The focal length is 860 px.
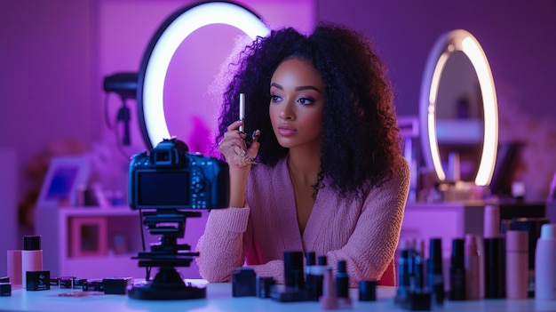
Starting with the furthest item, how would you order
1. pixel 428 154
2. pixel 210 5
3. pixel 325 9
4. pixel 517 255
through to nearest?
pixel 325 9 > pixel 428 154 > pixel 210 5 > pixel 517 255

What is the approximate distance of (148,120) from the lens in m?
2.22

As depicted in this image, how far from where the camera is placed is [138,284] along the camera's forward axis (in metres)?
1.72

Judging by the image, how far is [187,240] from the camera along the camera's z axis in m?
2.36

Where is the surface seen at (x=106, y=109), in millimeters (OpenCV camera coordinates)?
(-640, -172, 3215)

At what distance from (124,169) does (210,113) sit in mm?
2235

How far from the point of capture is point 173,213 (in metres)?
1.59

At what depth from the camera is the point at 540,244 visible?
1521 mm

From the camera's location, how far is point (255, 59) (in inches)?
85.4

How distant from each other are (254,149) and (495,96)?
235 centimetres

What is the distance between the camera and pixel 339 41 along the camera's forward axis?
2.08m

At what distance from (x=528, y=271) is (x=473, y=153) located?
2.58m

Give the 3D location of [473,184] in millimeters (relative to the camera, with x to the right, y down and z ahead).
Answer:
(894, 130, 3939)

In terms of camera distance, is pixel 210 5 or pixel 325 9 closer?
pixel 210 5

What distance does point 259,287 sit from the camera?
61.7 inches

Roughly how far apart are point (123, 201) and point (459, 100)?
1660 millimetres

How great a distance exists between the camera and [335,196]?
80.7 inches

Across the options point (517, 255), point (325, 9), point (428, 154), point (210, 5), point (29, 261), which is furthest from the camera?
point (325, 9)

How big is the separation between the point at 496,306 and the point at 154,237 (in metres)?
2.08

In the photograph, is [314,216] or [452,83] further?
[452,83]

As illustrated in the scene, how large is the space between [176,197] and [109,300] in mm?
225

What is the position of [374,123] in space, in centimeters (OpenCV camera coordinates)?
(23, -8, 206)
